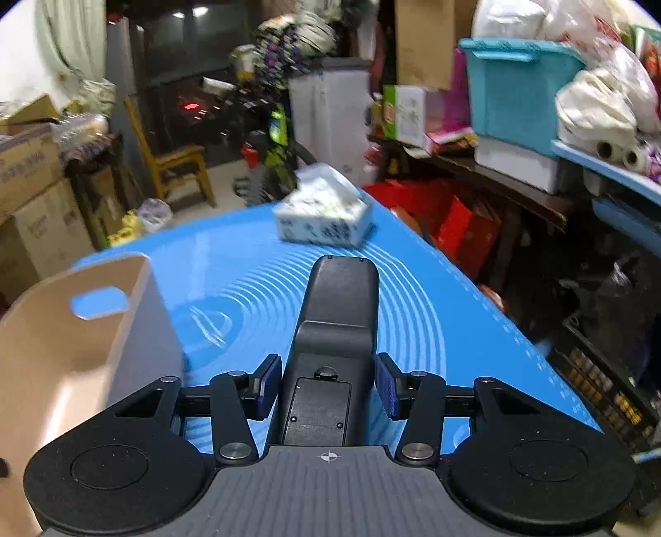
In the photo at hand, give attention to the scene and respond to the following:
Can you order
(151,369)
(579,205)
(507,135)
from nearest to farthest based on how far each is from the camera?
(151,369) → (579,205) → (507,135)

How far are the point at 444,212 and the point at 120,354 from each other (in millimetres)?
1094

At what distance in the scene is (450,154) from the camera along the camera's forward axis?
83.0 cm

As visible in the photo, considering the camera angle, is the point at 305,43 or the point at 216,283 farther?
the point at 305,43

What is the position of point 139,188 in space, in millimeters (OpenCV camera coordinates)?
(-1349, -726, 1815)

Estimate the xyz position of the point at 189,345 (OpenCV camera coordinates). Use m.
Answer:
(-0.153, 0.060, 0.311)

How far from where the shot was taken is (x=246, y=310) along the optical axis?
352mm

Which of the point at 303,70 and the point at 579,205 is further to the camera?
the point at 303,70

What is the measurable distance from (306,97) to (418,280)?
1506mm

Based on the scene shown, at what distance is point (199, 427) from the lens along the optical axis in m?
0.230

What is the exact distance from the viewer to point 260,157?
1592 millimetres

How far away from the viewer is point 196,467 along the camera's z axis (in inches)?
1.93

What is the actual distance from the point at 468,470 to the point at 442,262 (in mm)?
375

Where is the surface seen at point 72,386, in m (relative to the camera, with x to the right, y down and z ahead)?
(-0.305, 0.113, 0.259)

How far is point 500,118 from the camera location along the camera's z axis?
0.596 metres

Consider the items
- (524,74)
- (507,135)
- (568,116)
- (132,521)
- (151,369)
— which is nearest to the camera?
(132,521)

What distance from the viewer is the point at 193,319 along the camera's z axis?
0.347 m

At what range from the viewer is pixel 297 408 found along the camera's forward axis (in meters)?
0.109

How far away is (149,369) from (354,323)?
0.502 feet

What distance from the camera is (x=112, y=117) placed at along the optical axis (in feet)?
4.290

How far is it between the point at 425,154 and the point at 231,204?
1465 millimetres

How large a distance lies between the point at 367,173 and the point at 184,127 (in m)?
2.223

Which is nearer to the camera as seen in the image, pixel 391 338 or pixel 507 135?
pixel 391 338
